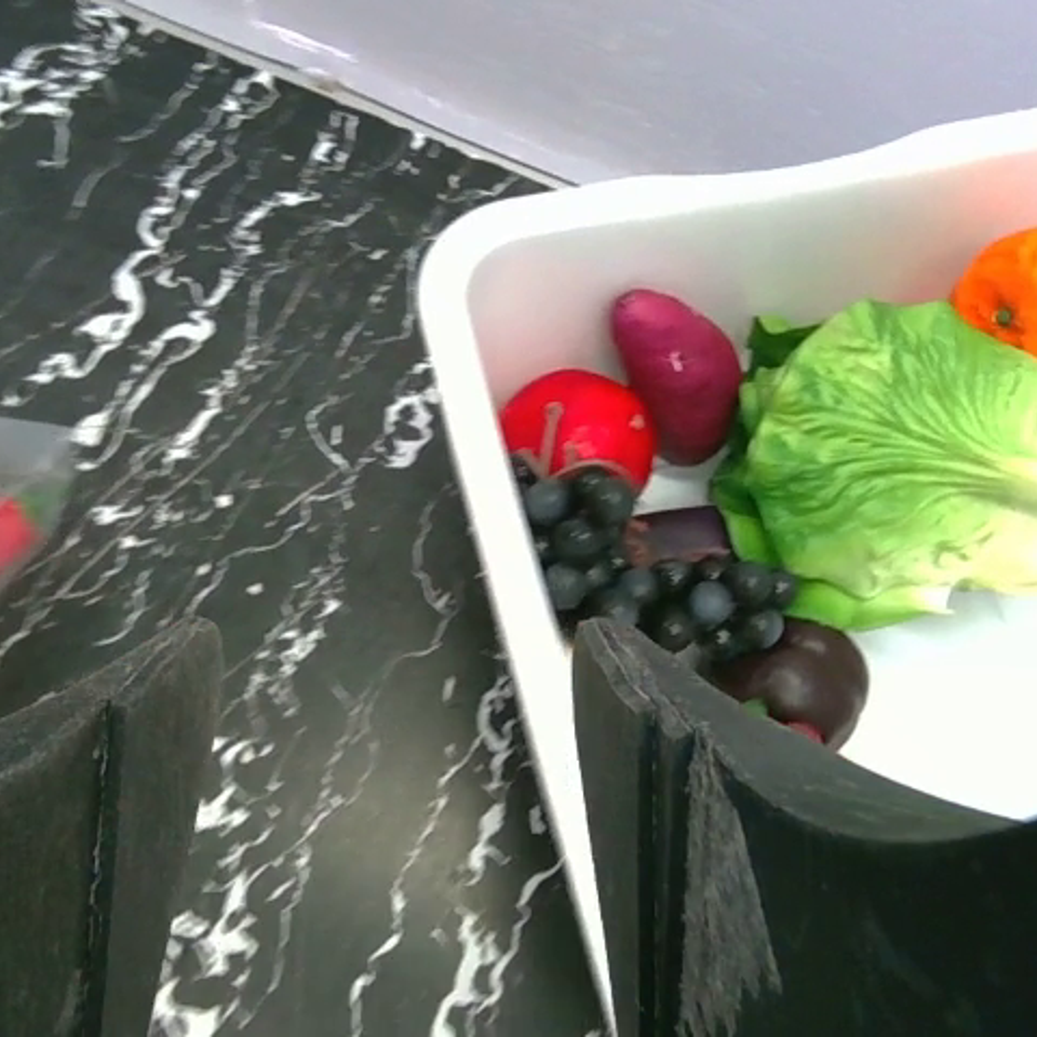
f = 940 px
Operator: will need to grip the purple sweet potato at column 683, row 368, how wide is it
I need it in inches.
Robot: About 1.8 in, judging by the image.
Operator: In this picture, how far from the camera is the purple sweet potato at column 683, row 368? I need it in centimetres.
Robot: Roughly 39.5 cm from the viewpoint.
